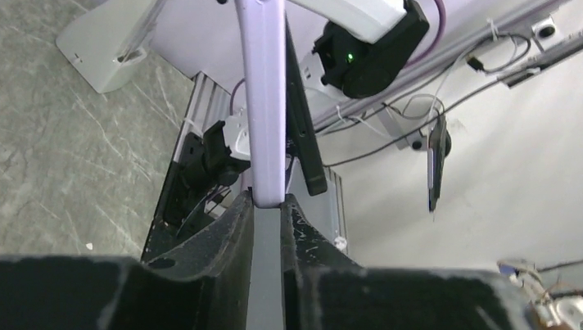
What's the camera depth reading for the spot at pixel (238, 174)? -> 0.560 m
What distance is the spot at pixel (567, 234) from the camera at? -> 1.809 m
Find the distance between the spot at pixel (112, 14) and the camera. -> 0.498 m
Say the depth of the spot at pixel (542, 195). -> 1.520 m
